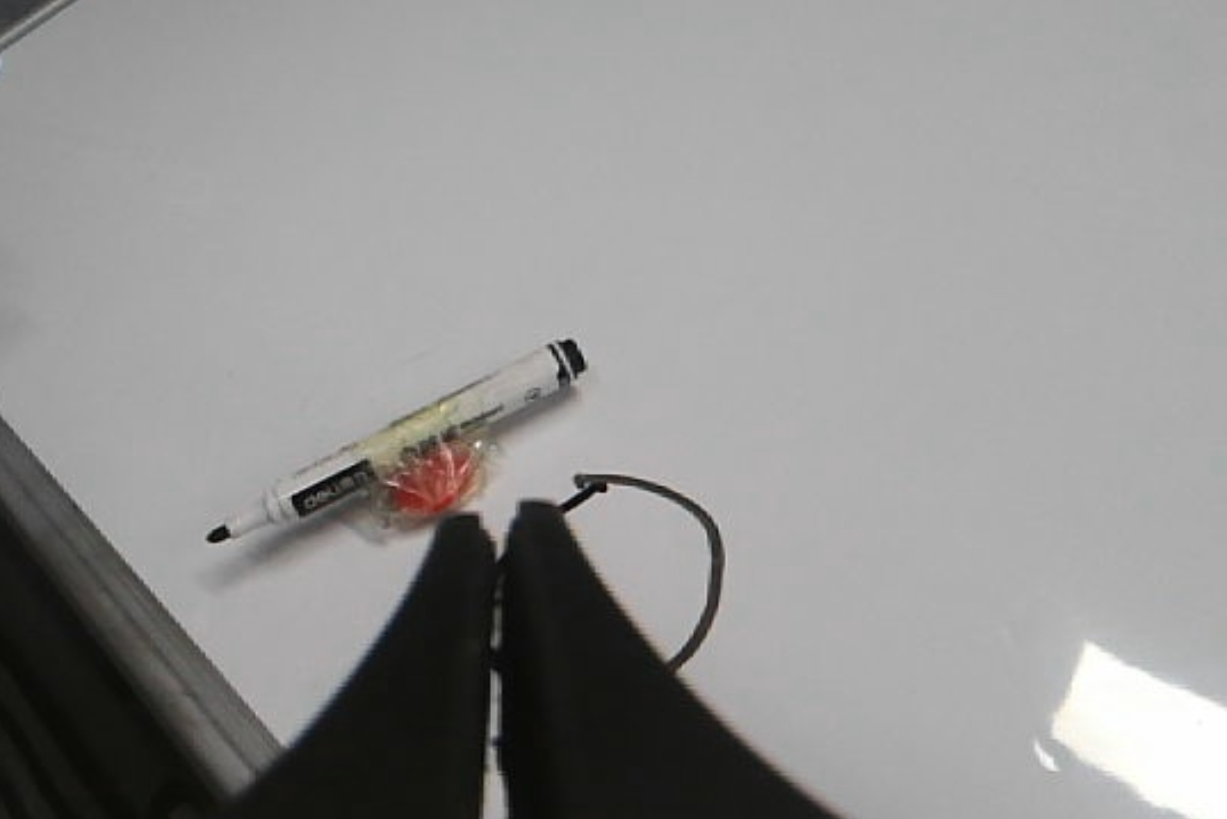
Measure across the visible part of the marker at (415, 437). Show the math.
Physical size ≈ 13.7 cm
Endpoints: (214, 542), (580, 352)
Size in pixels = sqrt((580 - 214)^2 + (542 - 352)^2) = 412 px
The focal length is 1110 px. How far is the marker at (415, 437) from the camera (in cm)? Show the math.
Depth = focal length * physical size / size in pixels = 1110 * 13.7 / 412 = 36.9 cm
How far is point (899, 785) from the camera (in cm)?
28.3
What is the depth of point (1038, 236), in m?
0.383
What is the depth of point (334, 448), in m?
0.406
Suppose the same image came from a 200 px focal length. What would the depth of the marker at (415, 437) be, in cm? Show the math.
Depth = focal length * physical size / size in pixels = 200 * 13.7 / 412 = 6.7 cm
